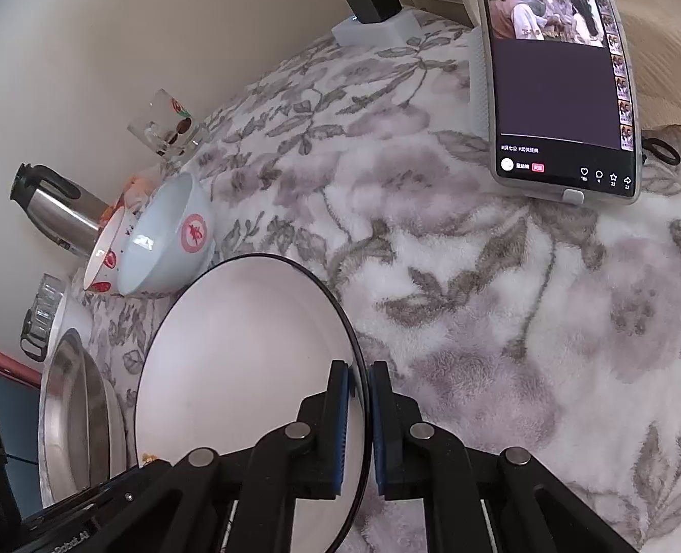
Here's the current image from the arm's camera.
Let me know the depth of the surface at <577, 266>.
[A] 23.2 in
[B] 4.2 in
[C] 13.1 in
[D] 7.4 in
[B]
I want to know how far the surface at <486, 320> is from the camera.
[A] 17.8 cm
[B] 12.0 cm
[B]
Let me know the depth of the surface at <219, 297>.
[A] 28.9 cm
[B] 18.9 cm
[B]
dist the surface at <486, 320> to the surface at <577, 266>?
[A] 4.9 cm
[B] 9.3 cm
[A]
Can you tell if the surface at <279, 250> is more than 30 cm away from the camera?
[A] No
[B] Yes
[A]
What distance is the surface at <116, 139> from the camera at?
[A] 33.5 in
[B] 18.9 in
[B]
